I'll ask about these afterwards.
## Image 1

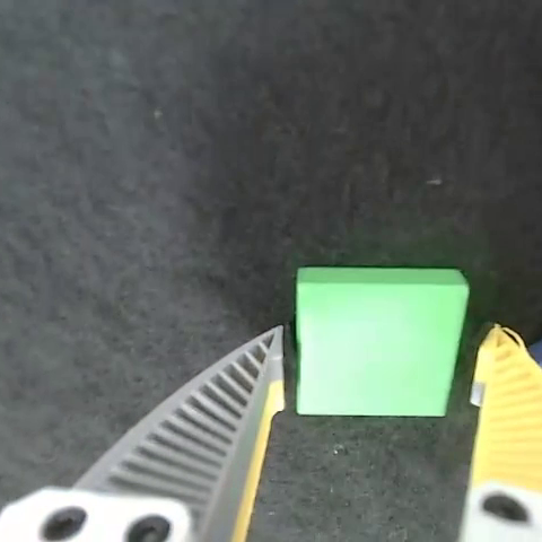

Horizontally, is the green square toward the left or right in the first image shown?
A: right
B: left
A
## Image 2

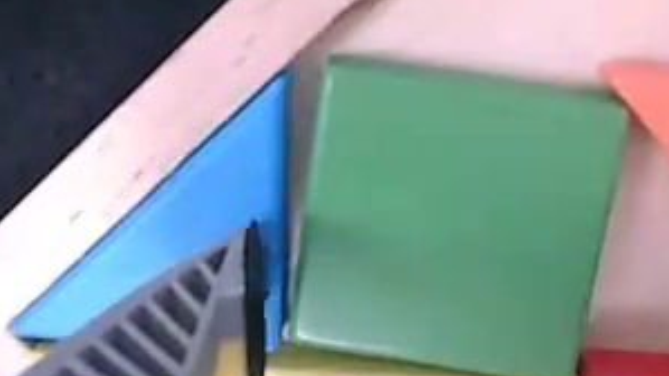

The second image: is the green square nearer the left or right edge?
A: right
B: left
A
